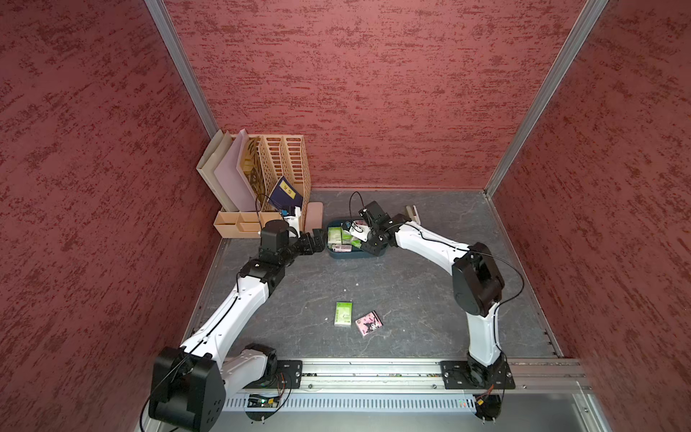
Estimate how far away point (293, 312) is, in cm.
87.2
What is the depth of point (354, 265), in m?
0.987
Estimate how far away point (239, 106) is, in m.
0.951
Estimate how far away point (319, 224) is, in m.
1.083
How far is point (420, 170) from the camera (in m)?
1.191
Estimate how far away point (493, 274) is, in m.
0.545
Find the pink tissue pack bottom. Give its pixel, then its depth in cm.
(371, 321), 82.7 cm
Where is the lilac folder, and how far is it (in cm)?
(227, 172), 92.0 cm
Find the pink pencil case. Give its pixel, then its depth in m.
(314, 219), 1.097 m
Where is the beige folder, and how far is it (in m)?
(211, 159), 0.904 m
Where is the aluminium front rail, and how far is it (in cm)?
(549, 373), 77.5 cm
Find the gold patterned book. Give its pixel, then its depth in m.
(250, 167), 1.018 m
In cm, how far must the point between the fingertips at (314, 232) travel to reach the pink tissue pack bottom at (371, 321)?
33.8
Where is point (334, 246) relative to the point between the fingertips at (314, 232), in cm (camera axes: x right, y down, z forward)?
5.4, 6.3, 14.7
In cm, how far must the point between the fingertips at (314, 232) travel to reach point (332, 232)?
17.7
